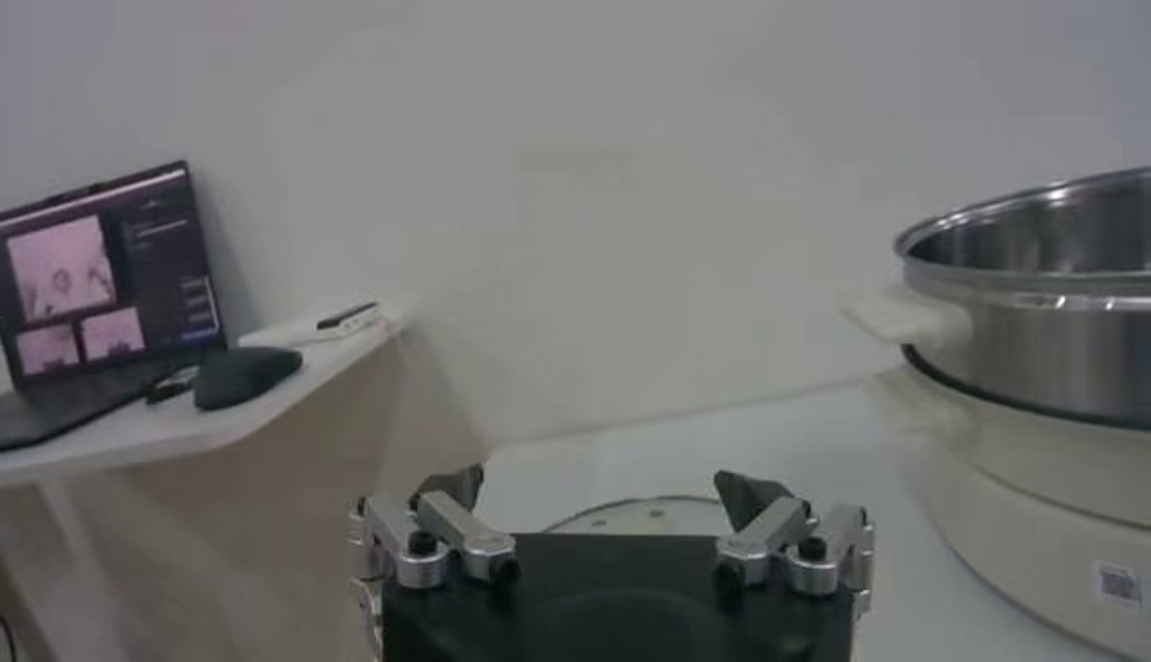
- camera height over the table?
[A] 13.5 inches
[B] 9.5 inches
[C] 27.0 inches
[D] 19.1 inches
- A
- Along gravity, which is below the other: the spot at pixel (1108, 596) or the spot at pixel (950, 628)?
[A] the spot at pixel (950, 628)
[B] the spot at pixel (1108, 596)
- A
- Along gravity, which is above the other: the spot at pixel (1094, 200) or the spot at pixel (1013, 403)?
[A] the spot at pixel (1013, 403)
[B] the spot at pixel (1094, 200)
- B
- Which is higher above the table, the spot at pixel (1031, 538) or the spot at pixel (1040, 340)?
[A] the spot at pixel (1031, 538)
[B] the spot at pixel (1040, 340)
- B
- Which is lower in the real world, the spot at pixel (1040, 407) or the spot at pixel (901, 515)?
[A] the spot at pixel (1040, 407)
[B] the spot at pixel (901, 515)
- B
